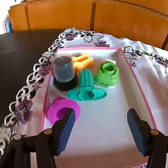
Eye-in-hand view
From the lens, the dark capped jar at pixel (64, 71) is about 0.21 m away.
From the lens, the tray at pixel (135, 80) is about 0.22 m away.
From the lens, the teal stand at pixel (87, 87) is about 0.20 m away.
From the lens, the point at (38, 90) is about 0.25 m away.
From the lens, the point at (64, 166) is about 0.14 m away.
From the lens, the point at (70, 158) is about 0.15 m away.
